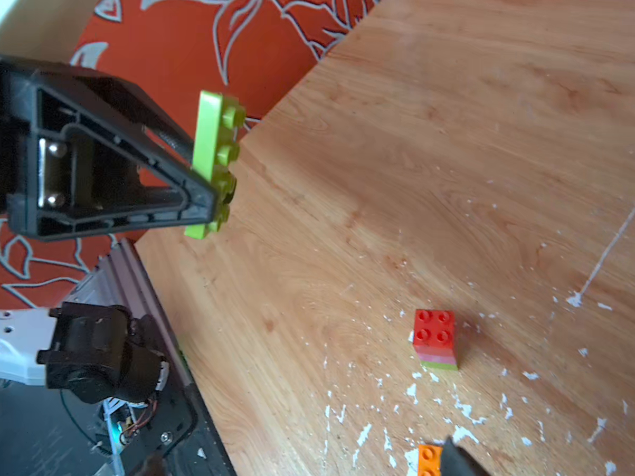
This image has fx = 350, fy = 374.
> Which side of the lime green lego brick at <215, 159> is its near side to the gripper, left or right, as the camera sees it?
right
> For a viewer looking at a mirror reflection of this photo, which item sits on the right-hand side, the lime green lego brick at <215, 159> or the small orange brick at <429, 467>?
the lime green lego brick
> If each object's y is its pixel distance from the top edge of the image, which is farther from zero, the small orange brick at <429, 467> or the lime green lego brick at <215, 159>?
the small orange brick
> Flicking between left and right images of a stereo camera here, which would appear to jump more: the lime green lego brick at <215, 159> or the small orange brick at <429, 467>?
the lime green lego brick
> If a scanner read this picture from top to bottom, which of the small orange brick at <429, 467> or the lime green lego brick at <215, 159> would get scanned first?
the lime green lego brick
